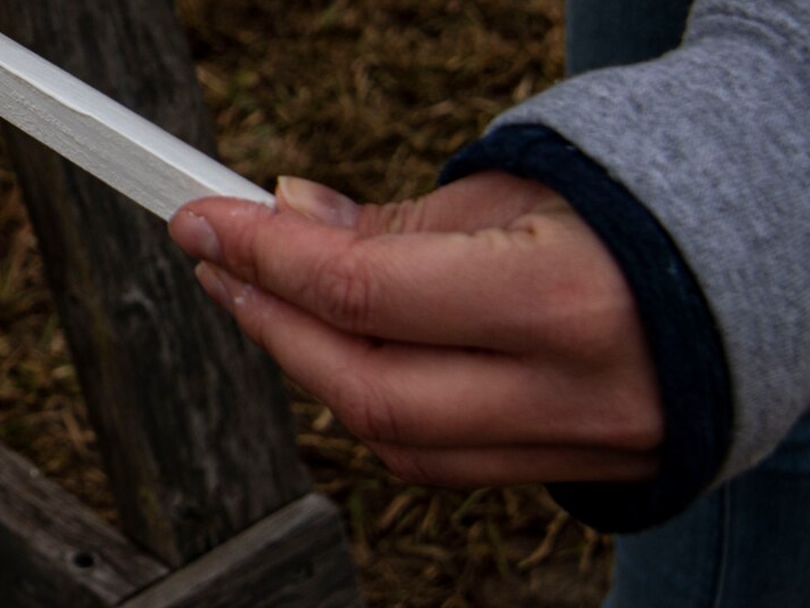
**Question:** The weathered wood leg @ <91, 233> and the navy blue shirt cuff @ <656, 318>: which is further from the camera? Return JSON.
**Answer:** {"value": "weathered wood leg"}

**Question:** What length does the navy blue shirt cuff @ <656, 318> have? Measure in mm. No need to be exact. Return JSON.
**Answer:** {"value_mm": 80}

